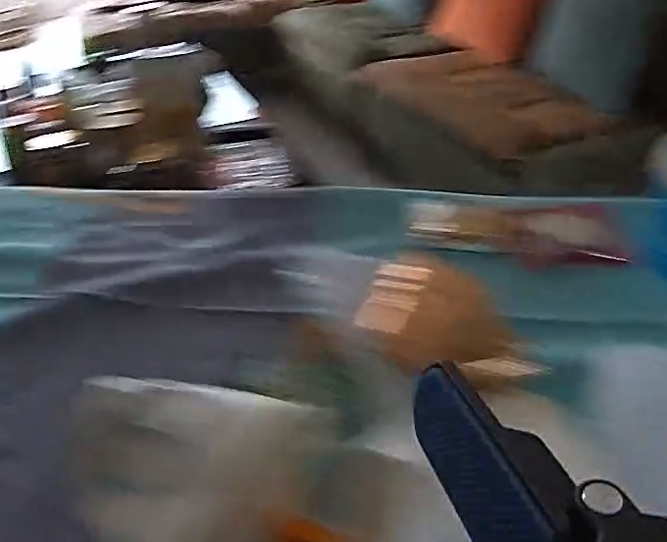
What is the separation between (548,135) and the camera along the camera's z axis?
1.26m

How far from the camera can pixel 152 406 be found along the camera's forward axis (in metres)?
0.20

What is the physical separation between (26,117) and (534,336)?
1116 mm

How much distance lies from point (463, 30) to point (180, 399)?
186.3cm

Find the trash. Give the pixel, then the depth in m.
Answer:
[221,491], 0.182 m

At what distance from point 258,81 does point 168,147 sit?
5.123 ft

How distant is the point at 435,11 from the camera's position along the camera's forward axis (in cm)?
198.2

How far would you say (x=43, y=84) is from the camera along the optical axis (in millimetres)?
1479

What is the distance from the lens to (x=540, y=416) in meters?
0.20

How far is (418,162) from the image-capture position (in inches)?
62.07

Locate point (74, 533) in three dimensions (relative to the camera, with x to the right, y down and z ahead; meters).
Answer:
(-0.097, 0.109, 0.211)

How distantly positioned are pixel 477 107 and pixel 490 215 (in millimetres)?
1075

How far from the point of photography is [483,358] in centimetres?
25.0

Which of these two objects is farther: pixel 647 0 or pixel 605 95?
pixel 605 95

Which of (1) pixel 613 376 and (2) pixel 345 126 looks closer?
(1) pixel 613 376

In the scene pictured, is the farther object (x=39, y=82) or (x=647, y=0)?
(x=39, y=82)

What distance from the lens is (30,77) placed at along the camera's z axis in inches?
56.30

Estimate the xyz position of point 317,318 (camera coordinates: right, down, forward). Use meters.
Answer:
(-0.007, 0.021, 0.264)
